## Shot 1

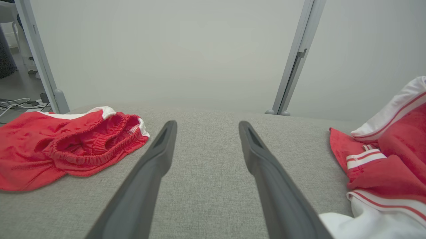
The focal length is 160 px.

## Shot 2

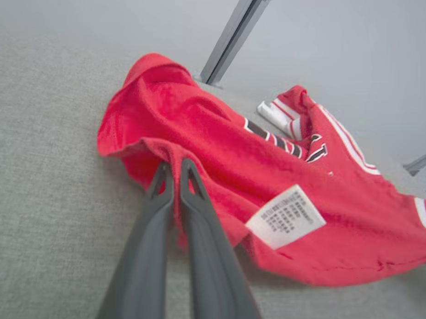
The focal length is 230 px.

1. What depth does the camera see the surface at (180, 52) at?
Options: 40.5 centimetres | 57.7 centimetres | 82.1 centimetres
57.7 centimetres
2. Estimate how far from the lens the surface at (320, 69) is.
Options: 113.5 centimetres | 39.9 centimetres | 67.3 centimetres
67.3 centimetres
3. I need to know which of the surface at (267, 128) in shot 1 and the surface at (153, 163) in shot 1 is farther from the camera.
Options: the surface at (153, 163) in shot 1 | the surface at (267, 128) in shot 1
the surface at (267, 128) in shot 1
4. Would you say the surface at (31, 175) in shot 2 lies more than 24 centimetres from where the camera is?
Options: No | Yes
No
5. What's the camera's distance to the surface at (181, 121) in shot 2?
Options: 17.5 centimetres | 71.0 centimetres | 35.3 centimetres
17.5 centimetres
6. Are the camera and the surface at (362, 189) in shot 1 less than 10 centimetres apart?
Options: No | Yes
No
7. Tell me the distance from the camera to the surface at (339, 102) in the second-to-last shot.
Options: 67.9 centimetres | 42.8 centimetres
67.9 centimetres
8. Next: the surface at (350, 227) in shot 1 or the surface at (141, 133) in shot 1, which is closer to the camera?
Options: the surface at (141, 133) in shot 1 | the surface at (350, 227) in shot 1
the surface at (350, 227) in shot 1
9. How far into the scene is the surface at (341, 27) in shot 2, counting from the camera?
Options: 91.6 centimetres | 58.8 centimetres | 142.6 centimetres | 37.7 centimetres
58.8 centimetres
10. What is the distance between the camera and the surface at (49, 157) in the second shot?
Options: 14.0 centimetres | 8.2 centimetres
14.0 centimetres
